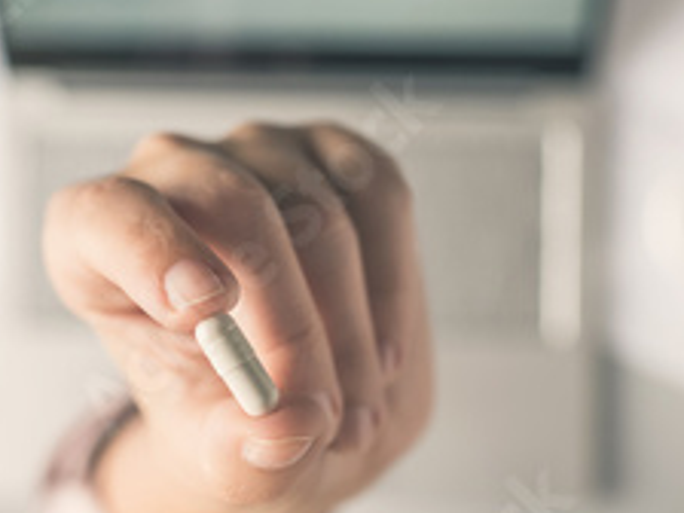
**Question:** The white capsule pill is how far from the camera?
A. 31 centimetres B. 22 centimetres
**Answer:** A. 31 centimetres

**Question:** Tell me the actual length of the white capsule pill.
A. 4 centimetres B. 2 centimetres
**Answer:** B. 2 centimetres

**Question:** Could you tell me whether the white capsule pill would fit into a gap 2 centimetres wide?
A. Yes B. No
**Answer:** A. Yes

